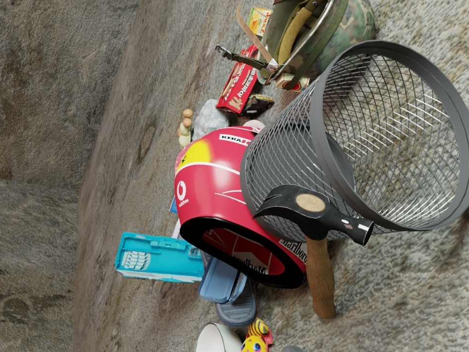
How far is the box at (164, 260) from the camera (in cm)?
108.1
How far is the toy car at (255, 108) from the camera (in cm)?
101.2
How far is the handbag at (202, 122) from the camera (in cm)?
117.6
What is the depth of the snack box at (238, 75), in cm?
104.1
